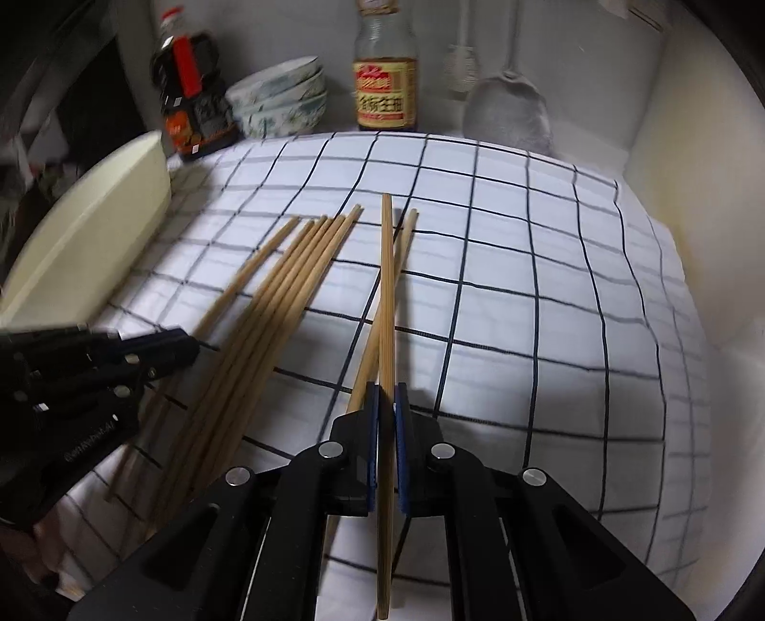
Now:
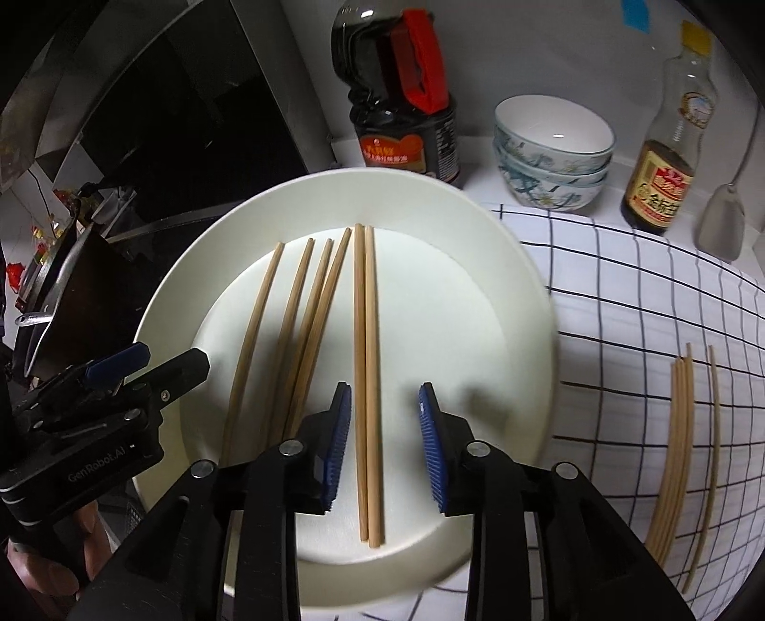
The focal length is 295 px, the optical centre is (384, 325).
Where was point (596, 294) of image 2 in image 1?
[260, 183]
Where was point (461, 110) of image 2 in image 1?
hidden
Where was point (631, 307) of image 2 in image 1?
[293, 187]
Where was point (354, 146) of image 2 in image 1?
hidden
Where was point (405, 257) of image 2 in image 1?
hidden
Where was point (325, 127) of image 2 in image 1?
hidden
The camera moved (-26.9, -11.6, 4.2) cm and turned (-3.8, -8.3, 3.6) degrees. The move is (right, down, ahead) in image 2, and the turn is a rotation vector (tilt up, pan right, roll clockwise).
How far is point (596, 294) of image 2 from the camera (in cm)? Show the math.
Match in image 1: (260, 183)
Lens distortion: too large to triangulate
Depth by eye: about 20.0 cm
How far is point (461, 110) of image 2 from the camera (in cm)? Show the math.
Match in image 1: hidden, so can't triangulate
Depth by eye: about 26.2 cm
